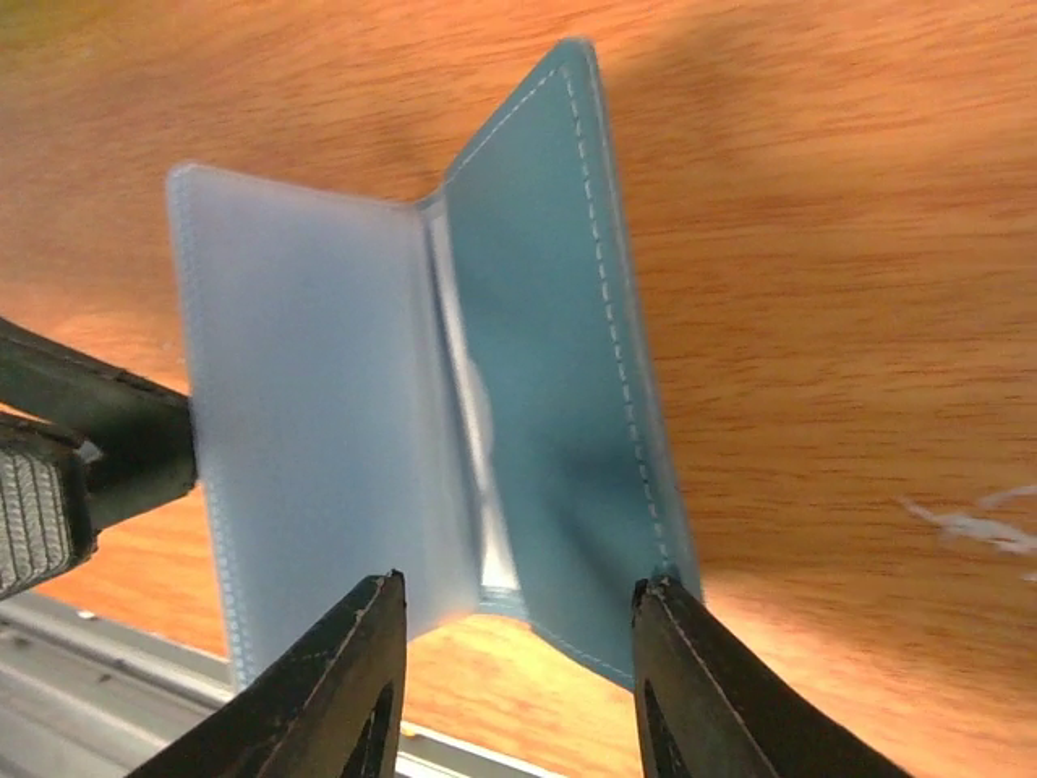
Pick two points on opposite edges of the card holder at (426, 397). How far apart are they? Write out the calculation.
Physical size ~ 7.7 cm
Edges: (197, 443), (648, 352)
Size in the image = sqrt((648 - 197)**2 + (443 - 352)**2) = 460 px
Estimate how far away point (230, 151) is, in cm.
18.9
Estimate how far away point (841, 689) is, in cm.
12.4
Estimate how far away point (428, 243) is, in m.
0.157
